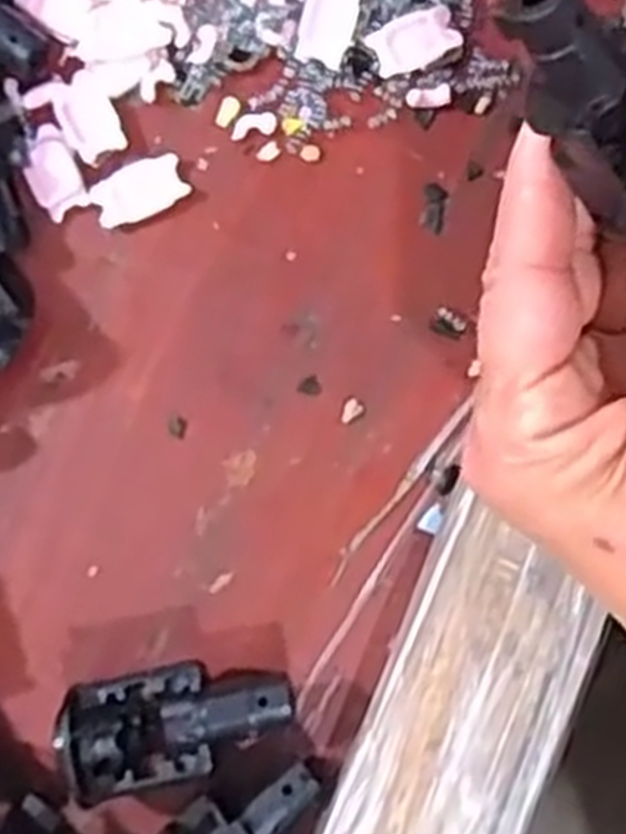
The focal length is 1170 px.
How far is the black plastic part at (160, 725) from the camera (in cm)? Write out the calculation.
Endpoints: (55, 752), (295, 695)
True size ≈ 5.8 cm
Size in the image = √((295 - 55)² + (752 - 695)²) = 247 px
Depth = focal length × true size / size in the image = 1170 × 5.8 / 247 = 27.5 cm
